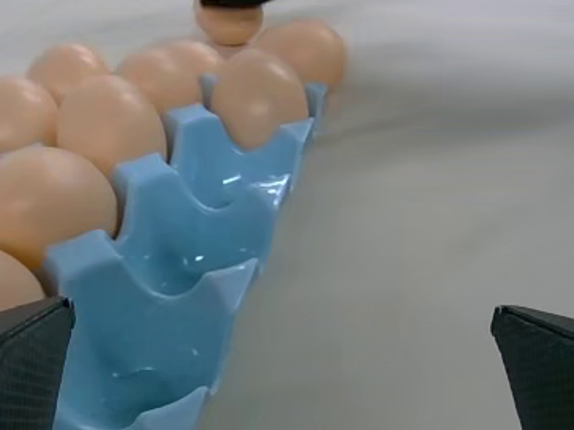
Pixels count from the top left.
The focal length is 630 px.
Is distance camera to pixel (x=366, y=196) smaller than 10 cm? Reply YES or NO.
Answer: NO
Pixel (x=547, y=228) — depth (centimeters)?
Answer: about 23.9 cm
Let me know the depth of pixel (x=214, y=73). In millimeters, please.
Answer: about 269 mm
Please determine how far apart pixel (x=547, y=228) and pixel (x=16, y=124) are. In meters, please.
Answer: about 0.199 m
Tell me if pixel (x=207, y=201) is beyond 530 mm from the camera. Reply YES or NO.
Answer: NO
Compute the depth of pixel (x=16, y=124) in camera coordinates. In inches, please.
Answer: about 8.8 in
